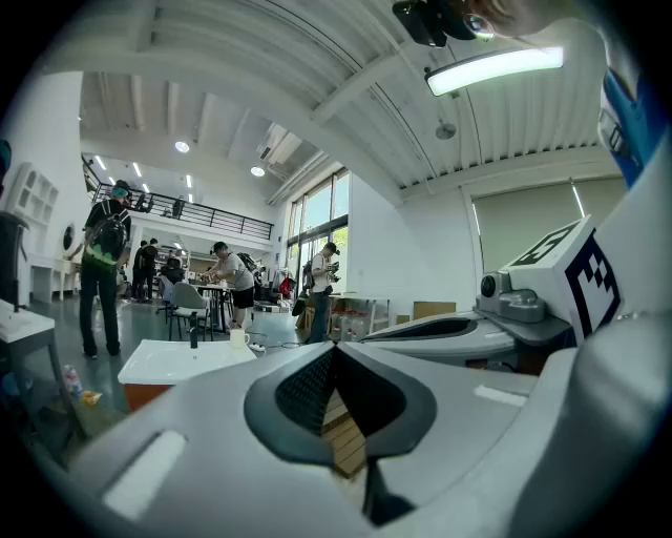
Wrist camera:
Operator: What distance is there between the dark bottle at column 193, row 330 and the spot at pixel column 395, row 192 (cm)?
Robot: My estimate is 298 centimeters.
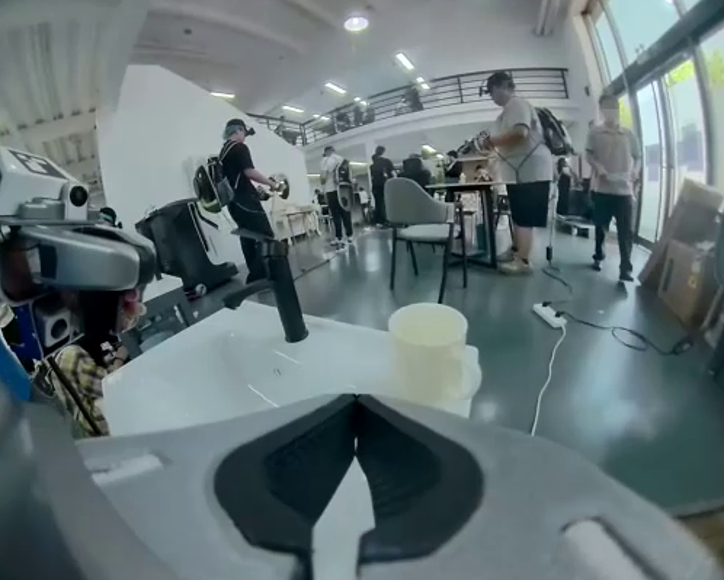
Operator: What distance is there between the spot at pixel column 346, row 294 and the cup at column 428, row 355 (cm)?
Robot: My estimate is 156 centimeters.
